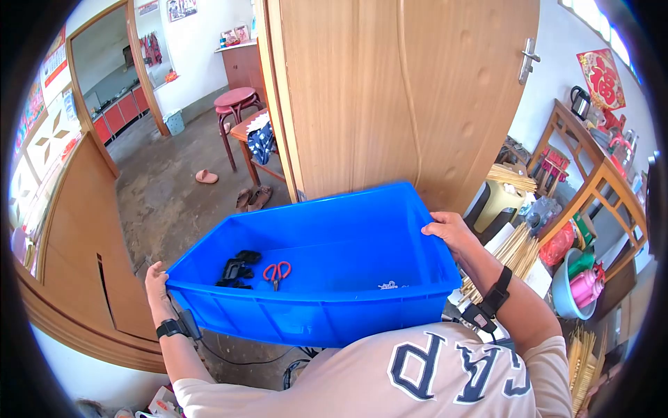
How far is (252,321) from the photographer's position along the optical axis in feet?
1.189

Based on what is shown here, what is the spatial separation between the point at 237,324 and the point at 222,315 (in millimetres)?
38

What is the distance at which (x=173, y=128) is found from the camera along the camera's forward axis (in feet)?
5.606

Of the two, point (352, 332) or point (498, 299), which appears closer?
point (498, 299)

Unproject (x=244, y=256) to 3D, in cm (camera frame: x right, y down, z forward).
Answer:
(-32.6, 17.9, 70.0)

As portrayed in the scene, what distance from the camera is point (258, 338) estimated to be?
39.2 cm

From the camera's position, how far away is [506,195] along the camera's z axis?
0.840 metres

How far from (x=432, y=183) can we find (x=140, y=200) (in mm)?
1936

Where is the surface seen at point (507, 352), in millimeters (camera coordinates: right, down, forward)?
(230, 196, 163)

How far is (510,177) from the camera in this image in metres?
0.823

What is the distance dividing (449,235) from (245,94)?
128.0cm

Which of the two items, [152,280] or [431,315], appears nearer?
[431,315]

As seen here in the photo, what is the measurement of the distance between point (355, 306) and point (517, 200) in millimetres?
1081

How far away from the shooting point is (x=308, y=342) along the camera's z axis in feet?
1.190

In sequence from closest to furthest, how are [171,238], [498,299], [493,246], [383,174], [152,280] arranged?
1. [498,299]
2. [152,280]
3. [383,174]
4. [493,246]
5. [171,238]

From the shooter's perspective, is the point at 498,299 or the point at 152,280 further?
the point at 152,280

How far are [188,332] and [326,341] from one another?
0.293 m

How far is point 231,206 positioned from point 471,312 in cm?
120.2

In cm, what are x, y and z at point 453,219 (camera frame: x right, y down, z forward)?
(21.1, 2.3, 34.3)

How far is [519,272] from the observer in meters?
0.581

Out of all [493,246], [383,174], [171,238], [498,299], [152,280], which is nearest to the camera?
[498,299]

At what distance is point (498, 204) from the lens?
88.4 centimetres

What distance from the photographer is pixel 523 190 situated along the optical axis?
824mm
